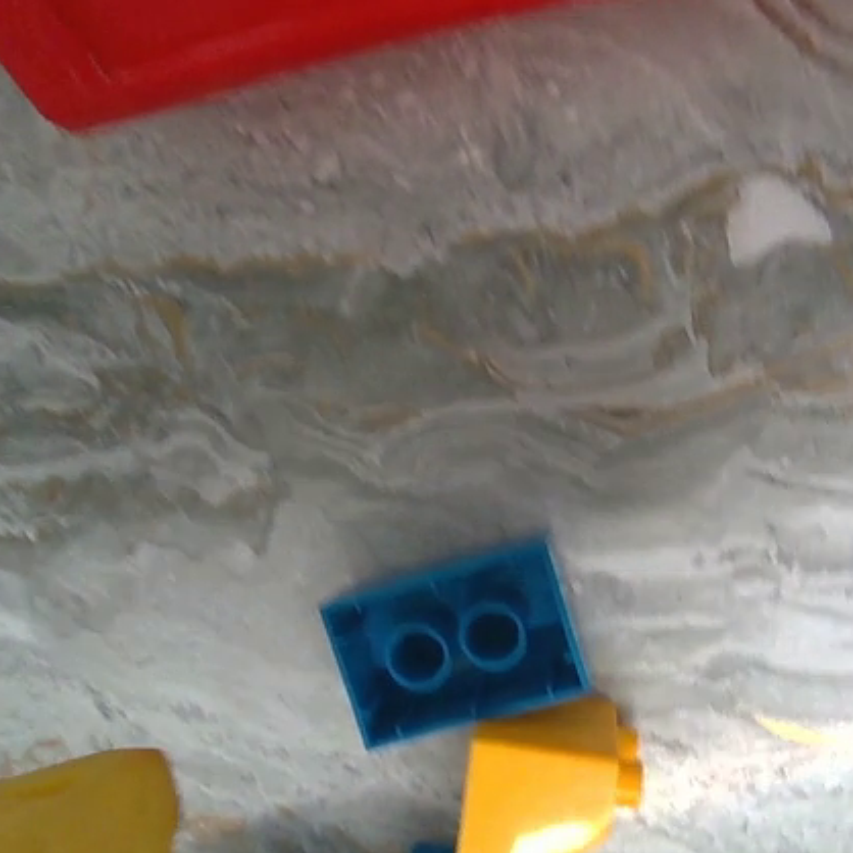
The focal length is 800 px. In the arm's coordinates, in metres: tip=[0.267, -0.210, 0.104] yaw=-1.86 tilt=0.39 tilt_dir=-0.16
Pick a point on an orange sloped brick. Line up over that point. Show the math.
Orange sloped brick: at (545, 796)
Spot straight below the gripper: (565, 643)
Offset right in the image ≈ -0.003 m
Offset up in the image ≈ -0.027 m
Image right, in the arm's axes = (cos(yaw), sin(yaw)) = (cos(-1.86), sin(-1.86)) = (-0.285, -0.958)
Image up, in the arm's axes = (-sin(yaw), cos(yaw)) = (0.958, -0.285)
Move = offset right × image right + offset up × image up = -0.003 × (-0.285, -0.958) + (-0.027) × (0.958, -0.285) = (-0.025, 0.011) m
Target = tip + move = (0.267, -0.210) + (-0.025, 0.011) = (0.242, -0.199) m
Distance to move = √((-0.025)² + 0.011²) = 0.027 m
Already lined up (within 0.02 m)? 0.027 ≥ 0.02, so no
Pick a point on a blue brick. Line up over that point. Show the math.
Blue brick: at (456, 641)
Spot straight below the gripper: (565, 643)
Offset right in the image ≈ -0.023 m
Offset up in the image ≈ -0.001 m
Image right, in the arm's axes = (cos(yaw), sin(yaw)) = (cos(-1.86), sin(-1.86)) = (-0.285, -0.958)
Image up, in the arm's axes = (-sin(yaw), cos(yaw)) = (0.958, -0.285)
Move = offset right × image right + offset up × image up = -0.023 × (-0.285, -0.958) + (-0.001) × (0.958, -0.285) = (0.006, 0.022) m
Target = tip + move = (0.267, -0.210) + (0.006, 0.022) = (0.273, -0.188) m
Distance to move = √(0.006² + 0.022²) = 0.023 m
Already lined up (within 0.02 m)? 0.023 ≥ 0.02, so no
